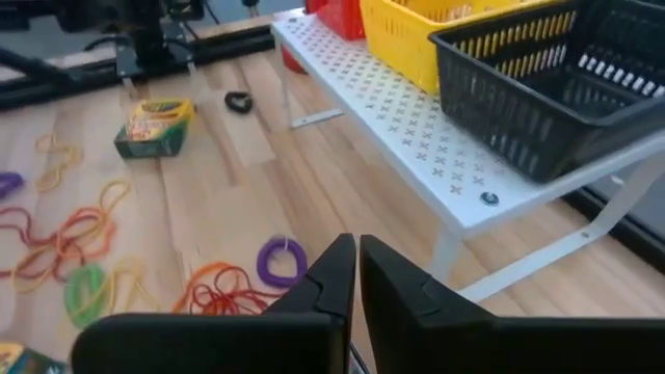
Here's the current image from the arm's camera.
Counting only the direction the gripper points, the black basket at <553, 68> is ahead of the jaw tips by 0.185 metres.
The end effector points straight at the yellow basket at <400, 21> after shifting 0.040 metres to the right and 0.084 metres up.
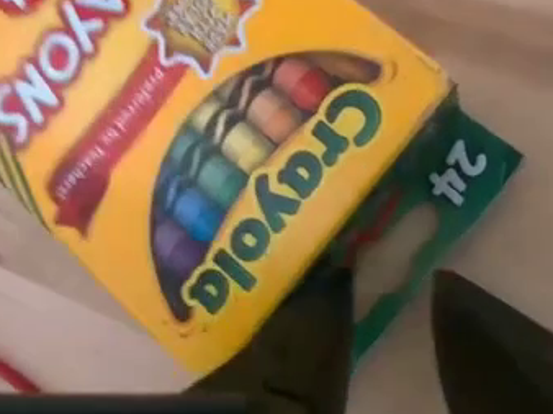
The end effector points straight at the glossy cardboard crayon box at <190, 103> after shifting 0.038 metres to the left and 0.039 metres up.
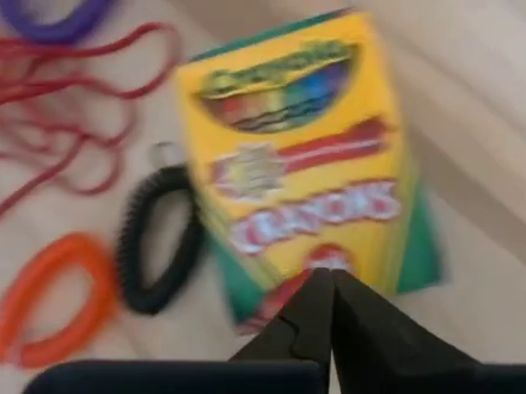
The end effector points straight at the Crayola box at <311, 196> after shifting 0.007 metres to the left and 0.019 metres up.
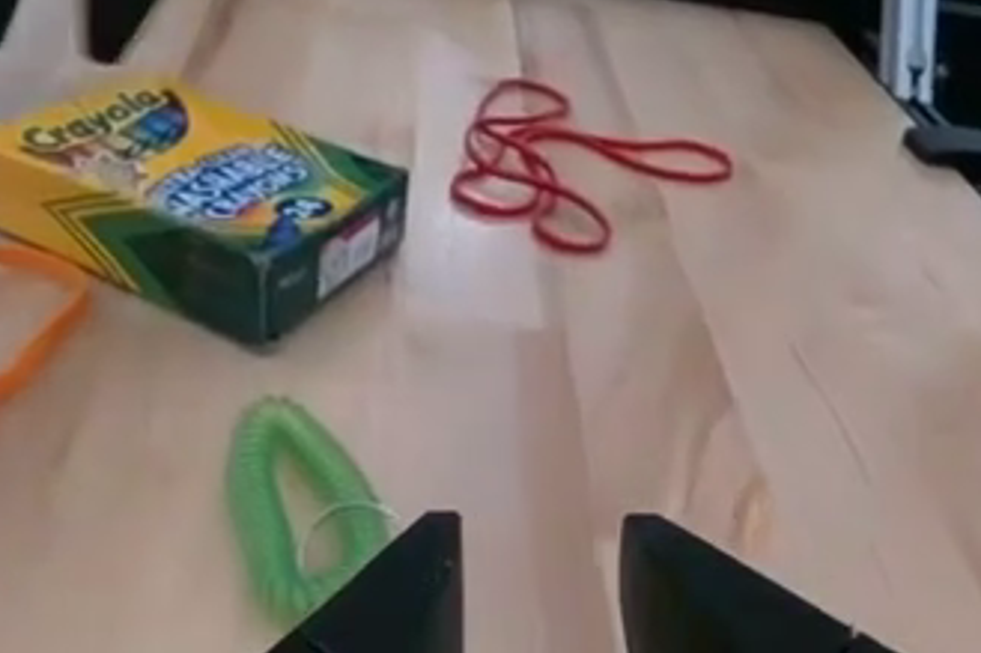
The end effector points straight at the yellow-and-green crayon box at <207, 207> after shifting 0.076 metres to the left and 0.016 metres up.
